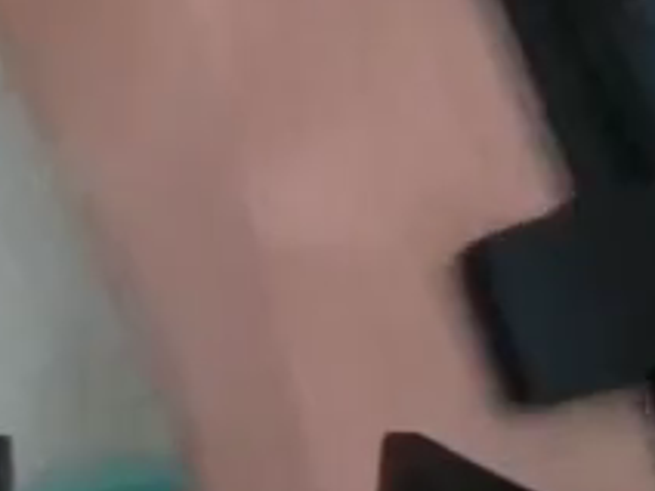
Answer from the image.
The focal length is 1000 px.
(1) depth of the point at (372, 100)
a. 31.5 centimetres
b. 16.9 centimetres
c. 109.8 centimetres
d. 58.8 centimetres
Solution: b
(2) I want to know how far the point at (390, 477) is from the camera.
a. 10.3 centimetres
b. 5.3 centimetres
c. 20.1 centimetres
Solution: a
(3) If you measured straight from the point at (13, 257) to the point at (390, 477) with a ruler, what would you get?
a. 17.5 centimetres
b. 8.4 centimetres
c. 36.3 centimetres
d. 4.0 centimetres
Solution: b
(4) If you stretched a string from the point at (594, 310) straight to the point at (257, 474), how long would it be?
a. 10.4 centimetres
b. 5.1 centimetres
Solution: b
